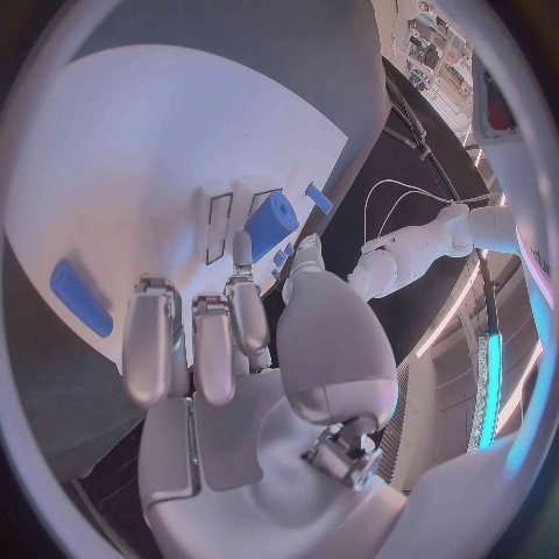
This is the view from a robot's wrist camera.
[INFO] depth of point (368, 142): 36cm.
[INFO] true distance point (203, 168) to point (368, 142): 52cm.
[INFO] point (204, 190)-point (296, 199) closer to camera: Point (204, 190).
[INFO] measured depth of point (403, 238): 27cm.
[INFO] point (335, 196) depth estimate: 46cm.
